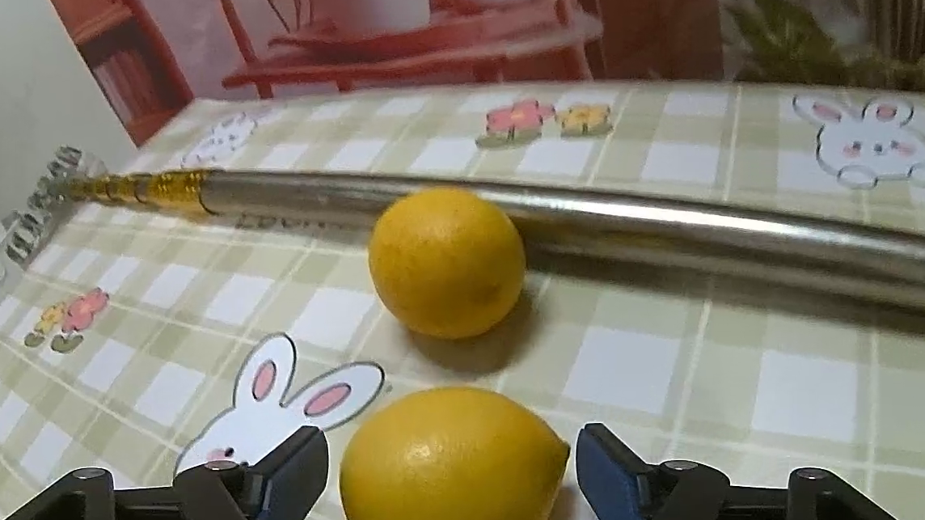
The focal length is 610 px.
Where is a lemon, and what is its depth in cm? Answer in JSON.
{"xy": [449, 479], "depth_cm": 14.0}
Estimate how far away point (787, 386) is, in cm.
17.4
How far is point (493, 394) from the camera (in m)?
0.158
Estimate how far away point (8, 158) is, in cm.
110.6
